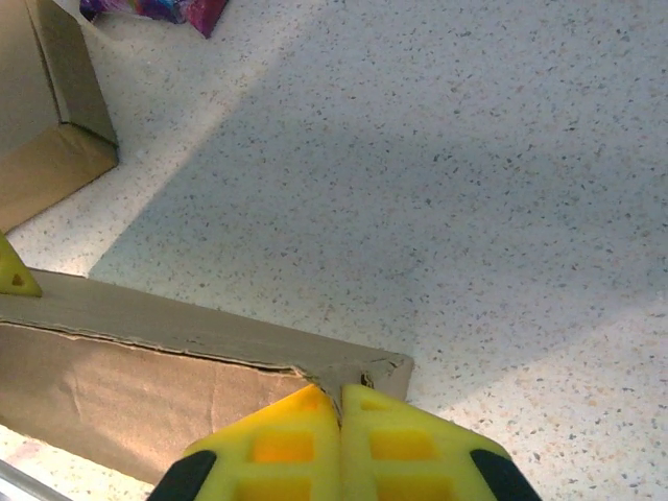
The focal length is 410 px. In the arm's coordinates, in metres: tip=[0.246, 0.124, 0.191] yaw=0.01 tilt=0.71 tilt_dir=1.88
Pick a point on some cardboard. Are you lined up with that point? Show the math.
Cardboard: at (56, 130)
Spot straight below the gripper: (409, 366)
Gap right in the picture ≈ -0.262 m
Gap up in the picture ≈ 0.180 m
Picture right, in the arm's axes = (cos(yaw), sin(yaw)) = (cos(0.01), sin(0.01)) = (1.000, 0.010)
Picture up, in the arm's axes = (-sin(yaw), cos(yaw)) = (-0.010, 1.000)
Move = gap right × picture right + gap up × picture up = -0.262 × (1.000, 0.010) + 0.180 × (-0.010, 1.000) = (-0.264, 0.177) m
New position = tip + move = (0.246, 0.124) + (-0.264, 0.177) = (-0.018, 0.301) m
Length of the move = √((-0.264)² + 0.177²) = 0.318 m
Lined up (within 0.02 m)? 0.318 ≥ 0.02, so no
